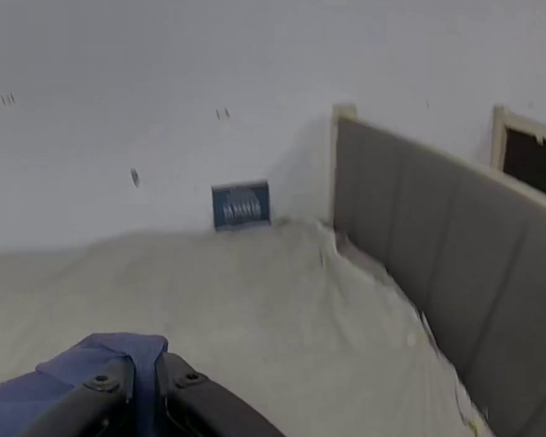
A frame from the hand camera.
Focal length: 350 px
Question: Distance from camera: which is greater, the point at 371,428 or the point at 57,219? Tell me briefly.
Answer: The point at 57,219.

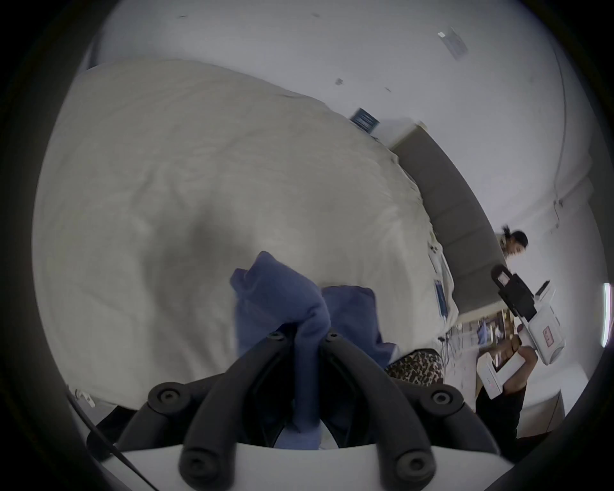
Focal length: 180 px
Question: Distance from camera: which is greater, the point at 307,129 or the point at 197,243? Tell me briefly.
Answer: The point at 307,129.

